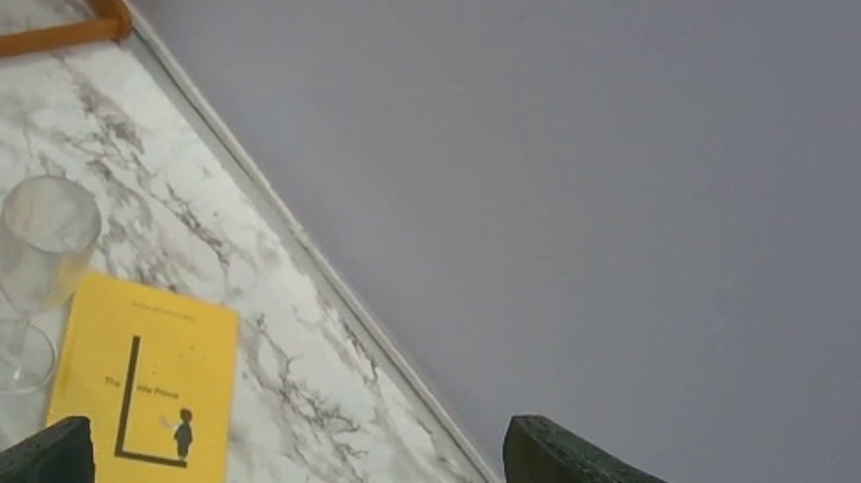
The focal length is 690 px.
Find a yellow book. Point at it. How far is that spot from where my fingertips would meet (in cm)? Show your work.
Where the fingertips would meet: pixel (300, 427), depth ≈ 14.9 cm
Yellow book: pixel (146, 360), depth ≈ 59.6 cm
Forward = object depth - fingertip depth = 59.6 - 14.9 = 44.7 cm
Right of the fingertips ≈ -15.2 cm
Down from the fingertips ≈ -0.2 cm
Straight-line distance = √(forward² + right² + down²) = √(44.7² + (-15.2)² + (-0.2)²) = 47.2 cm
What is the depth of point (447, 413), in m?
0.76
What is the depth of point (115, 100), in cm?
71.1
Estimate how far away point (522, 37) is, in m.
0.52
